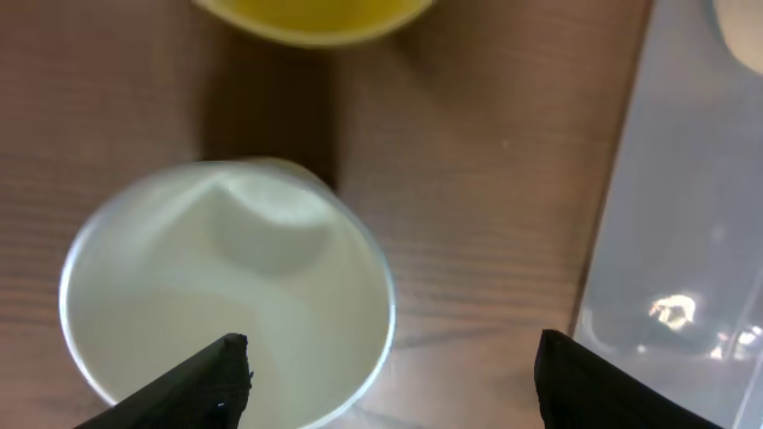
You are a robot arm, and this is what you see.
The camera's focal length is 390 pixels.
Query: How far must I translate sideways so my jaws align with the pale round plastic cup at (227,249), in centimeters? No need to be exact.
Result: left by 6 centimeters
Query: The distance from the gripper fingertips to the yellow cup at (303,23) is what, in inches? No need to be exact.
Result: about 5 inches
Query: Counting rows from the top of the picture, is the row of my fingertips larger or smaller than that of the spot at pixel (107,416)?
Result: smaller
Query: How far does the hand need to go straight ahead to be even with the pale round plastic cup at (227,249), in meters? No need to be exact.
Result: about 0.07 meters
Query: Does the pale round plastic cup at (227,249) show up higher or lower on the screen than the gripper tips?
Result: higher
